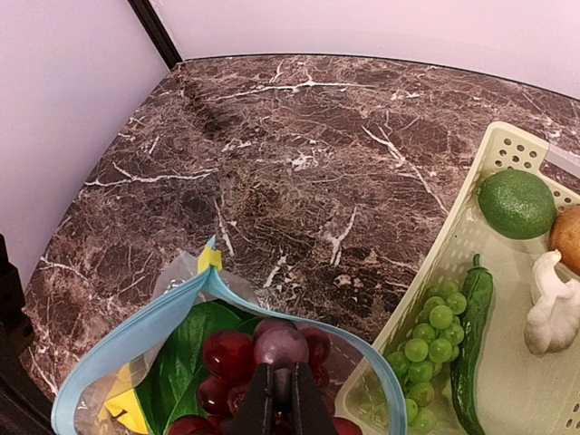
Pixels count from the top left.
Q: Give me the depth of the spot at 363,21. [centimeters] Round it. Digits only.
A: 43
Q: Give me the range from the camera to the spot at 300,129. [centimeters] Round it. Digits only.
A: 41
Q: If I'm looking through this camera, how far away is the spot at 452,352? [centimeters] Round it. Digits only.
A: 20
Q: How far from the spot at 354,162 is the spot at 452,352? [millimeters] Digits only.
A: 236
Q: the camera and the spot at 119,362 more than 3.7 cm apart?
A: Yes
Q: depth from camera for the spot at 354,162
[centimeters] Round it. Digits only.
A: 36
